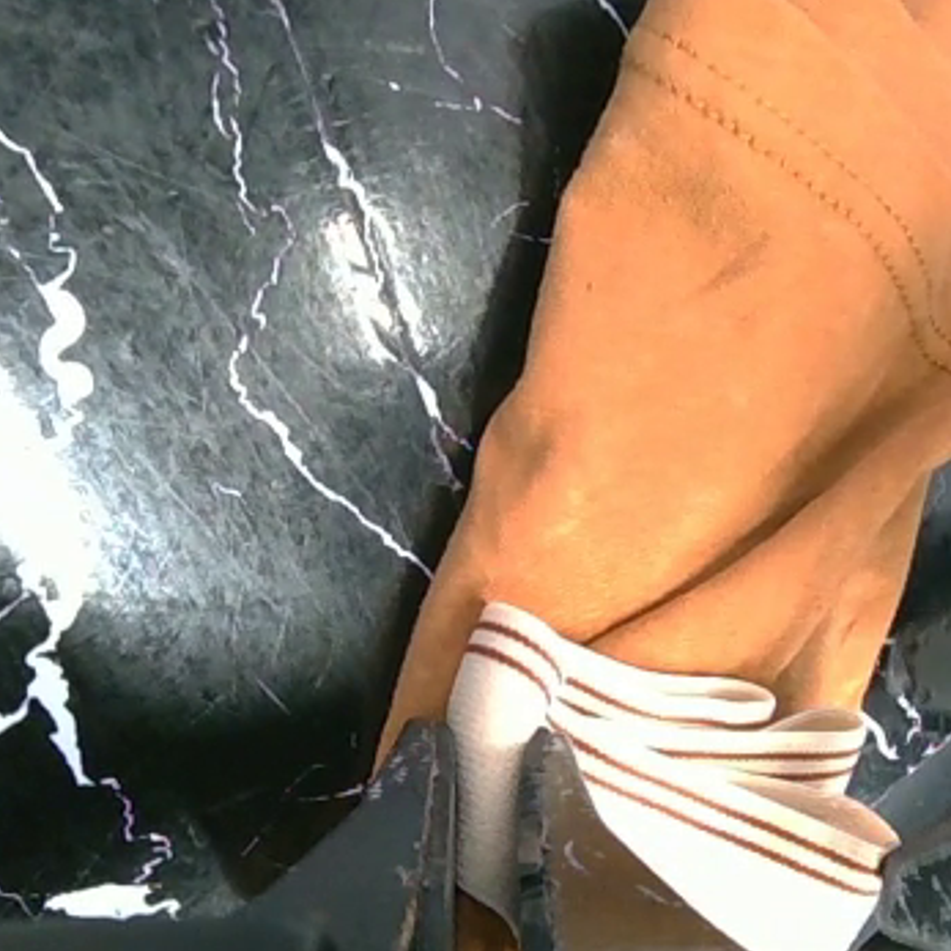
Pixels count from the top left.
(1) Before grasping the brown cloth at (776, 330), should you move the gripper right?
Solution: yes
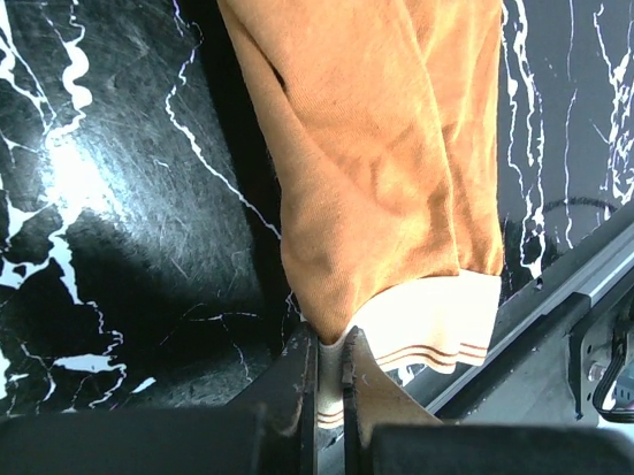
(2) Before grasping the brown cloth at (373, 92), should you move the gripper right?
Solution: yes
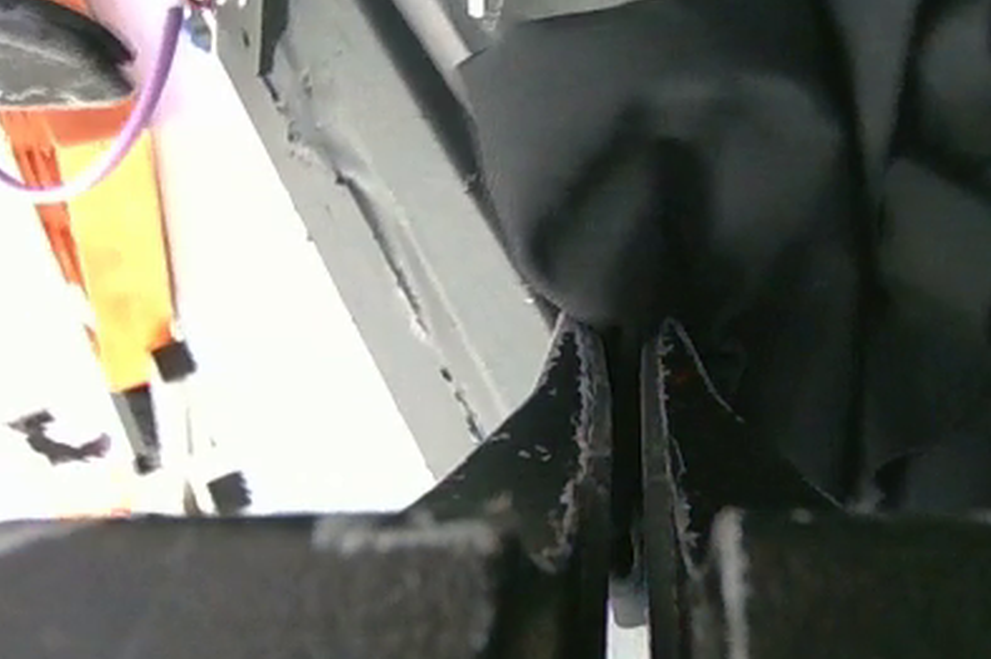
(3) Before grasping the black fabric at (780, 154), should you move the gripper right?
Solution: yes
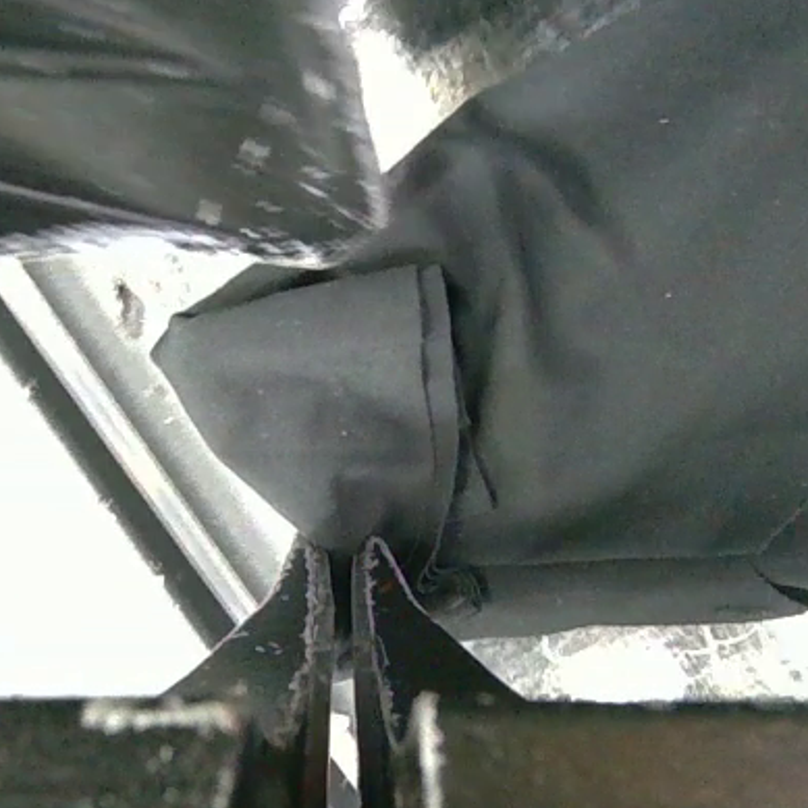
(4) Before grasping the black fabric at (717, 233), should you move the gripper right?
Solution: yes
